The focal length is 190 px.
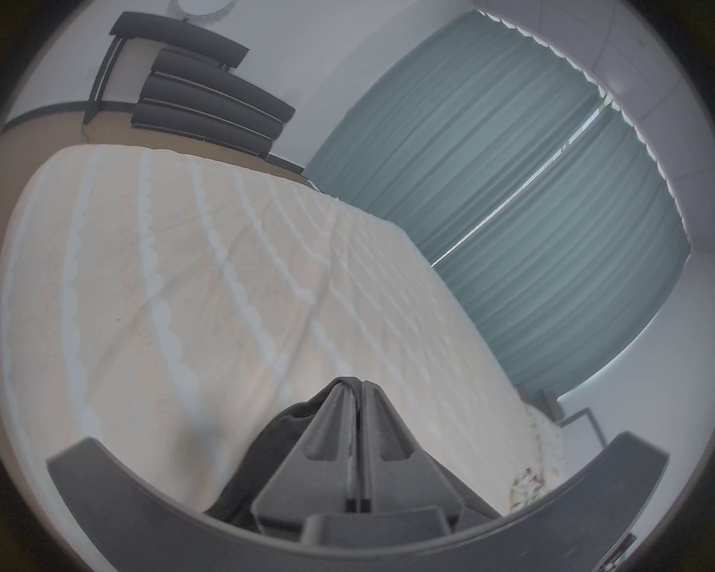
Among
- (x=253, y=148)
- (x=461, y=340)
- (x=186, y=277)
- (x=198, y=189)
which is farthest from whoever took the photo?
(x=253, y=148)

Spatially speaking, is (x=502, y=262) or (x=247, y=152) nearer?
(x=502, y=262)

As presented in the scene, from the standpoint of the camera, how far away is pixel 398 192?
1.530 meters

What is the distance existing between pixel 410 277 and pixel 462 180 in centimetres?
118.9

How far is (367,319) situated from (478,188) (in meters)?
1.513

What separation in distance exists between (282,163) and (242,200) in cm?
200.4

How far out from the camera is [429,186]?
55.23 inches

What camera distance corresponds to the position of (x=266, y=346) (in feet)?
0.541

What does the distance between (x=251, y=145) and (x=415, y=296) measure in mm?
1842

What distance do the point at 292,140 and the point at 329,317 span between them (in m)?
2.097

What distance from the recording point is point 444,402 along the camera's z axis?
314 millimetres

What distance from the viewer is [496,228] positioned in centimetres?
120.7

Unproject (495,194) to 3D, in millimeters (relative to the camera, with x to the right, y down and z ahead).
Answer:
(1038, -684, 1169)

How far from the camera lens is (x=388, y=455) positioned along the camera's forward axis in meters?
0.045

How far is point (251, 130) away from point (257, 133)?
73mm

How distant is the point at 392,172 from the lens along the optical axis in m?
1.528

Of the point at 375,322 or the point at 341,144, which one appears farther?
the point at 341,144

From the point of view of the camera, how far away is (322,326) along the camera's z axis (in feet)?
0.767

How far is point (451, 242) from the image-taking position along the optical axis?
1.382 meters

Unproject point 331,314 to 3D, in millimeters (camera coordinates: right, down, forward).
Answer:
(-33, 40, 258)

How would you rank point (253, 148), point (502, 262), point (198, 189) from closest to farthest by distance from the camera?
point (198, 189) < point (502, 262) < point (253, 148)

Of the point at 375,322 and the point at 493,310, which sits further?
the point at 493,310

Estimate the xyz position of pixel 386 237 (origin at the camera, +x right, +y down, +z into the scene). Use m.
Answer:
(0.123, -0.201, 0.783)
